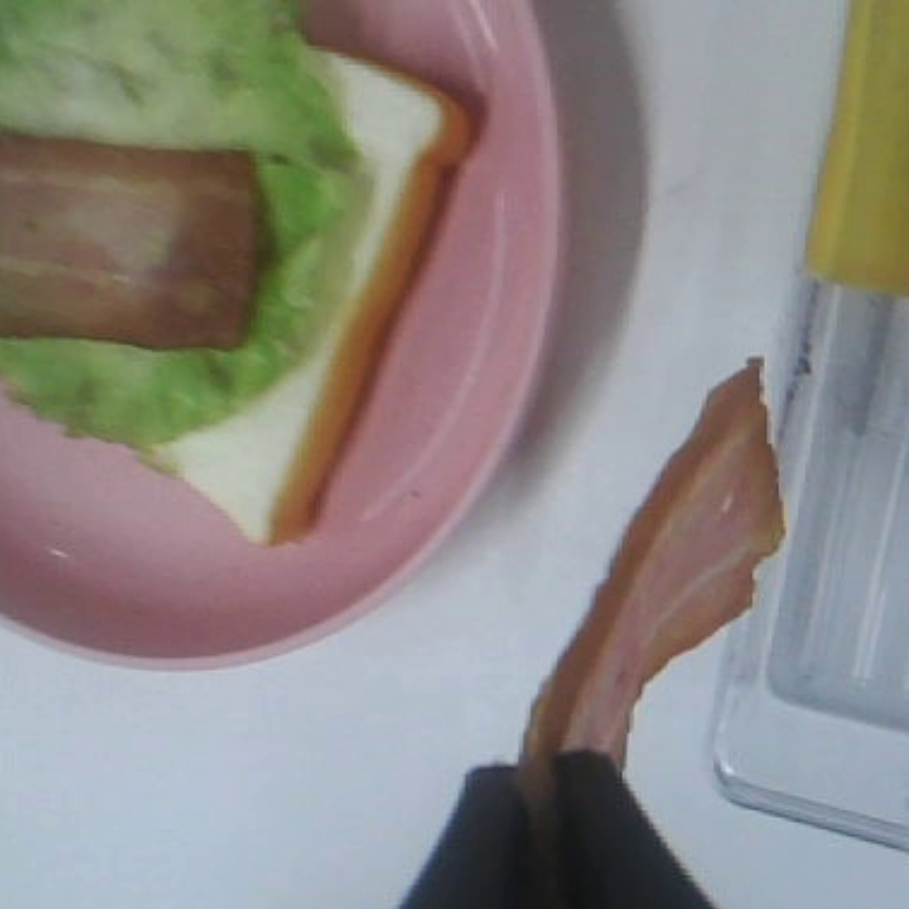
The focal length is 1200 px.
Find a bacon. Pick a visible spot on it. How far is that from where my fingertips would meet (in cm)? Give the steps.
Where the fingertips would meet: pixel (519, 847), depth ~ 12.0 cm
Bacon: pixel (13, 235), depth ~ 27.2 cm
Forward = object depth - fingertip depth = 27.2 - 12.0 = 15.2 cm
Right of the fingertips ~ -11.3 cm
Down from the fingertips ~ -9.8 cm
Distance = sqrt(forward**2 + right**2 + down**2) = sqrt(15.2**2 + (-11.3)**2 + (-9.8)**2) = 21.3 cm
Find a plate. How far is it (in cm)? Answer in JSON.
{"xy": [109, 560], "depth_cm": 30.5}
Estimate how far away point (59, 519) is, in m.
0.31
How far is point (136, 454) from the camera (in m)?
0.28
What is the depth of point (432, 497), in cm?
27.2
